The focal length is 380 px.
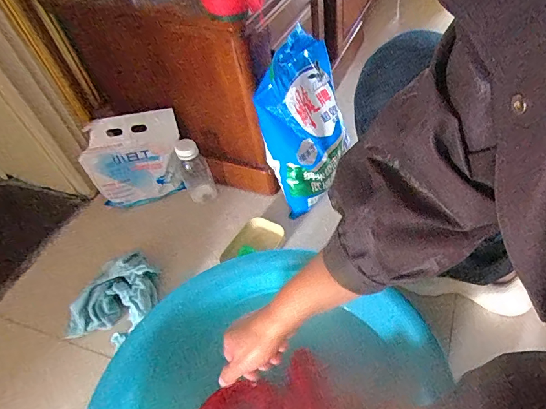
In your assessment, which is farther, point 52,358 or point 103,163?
point 103,163

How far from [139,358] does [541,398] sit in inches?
17.65

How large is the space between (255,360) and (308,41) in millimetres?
574

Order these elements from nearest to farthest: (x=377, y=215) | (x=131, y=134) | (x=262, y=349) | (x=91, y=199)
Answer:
(x=377, y=215), (x=262, y=349), (x=131, y=134), (x=91, y=199)

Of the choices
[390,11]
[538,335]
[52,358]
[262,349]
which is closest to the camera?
[262,349]

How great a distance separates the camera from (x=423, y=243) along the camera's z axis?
332 mm

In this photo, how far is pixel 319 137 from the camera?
743 mm

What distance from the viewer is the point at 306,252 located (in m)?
0.56

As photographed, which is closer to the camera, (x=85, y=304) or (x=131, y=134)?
(x=85, y=304)

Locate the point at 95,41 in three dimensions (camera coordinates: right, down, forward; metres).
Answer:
(-0.327, -0.310, 0.785)

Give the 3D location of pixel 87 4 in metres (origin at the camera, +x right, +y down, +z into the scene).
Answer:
(-0.307, -0.342, 0.709)

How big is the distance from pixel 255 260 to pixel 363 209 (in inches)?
10.34

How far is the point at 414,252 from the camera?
0.34m

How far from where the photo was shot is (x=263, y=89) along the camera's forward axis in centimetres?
63.6

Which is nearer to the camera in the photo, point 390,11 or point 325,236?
point 325,236

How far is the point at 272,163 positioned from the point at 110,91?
38.2 centimetres

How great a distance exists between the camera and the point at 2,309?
76.4 cm

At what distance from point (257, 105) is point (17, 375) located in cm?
58.4

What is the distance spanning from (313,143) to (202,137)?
0.25 metres

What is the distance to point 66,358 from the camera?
27.44 inches

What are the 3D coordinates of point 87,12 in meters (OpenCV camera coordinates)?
(-0.315, -0.336, 0.724)

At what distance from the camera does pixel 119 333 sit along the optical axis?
679 millimetres

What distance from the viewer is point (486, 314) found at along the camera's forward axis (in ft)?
2.01
